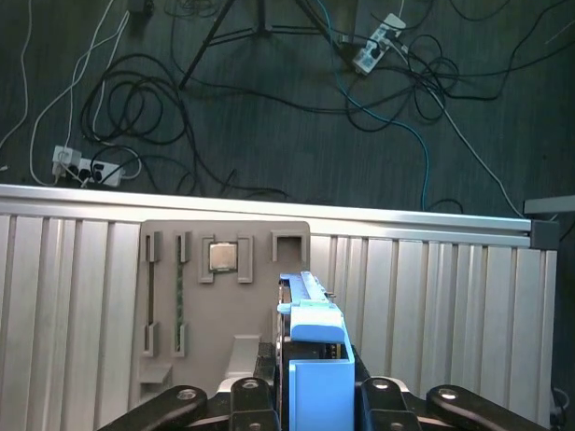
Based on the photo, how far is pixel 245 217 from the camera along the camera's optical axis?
46.3 cm

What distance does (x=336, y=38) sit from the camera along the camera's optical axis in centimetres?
133.3

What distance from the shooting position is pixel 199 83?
1319mm

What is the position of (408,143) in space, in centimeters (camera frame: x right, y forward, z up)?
(44.2, 134.7, 26.4)

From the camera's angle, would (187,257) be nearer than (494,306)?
Yes

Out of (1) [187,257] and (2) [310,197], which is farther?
(2) [310,197]

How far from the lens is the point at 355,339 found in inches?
18.40

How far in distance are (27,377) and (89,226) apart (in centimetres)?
19.9

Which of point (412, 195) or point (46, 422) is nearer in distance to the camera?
point (46, 422)

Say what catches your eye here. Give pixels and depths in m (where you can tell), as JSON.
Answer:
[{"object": "disk", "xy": [316, 330], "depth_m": 0.123}, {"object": "cable-strewn floor", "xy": [271, 102]}, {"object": "grey tray", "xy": [224, 316], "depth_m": 0.451}]

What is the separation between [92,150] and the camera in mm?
1299

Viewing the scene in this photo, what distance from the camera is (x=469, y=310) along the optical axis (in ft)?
1.560

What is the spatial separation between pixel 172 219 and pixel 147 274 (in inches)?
2.87

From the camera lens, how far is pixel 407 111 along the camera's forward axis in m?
1.350

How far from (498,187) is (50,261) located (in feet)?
4.638

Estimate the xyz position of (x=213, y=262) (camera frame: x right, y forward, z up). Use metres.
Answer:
(-0.089, 0.444, -0.057)

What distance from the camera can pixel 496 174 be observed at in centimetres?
135.6

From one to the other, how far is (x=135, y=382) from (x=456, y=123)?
52.40 inches
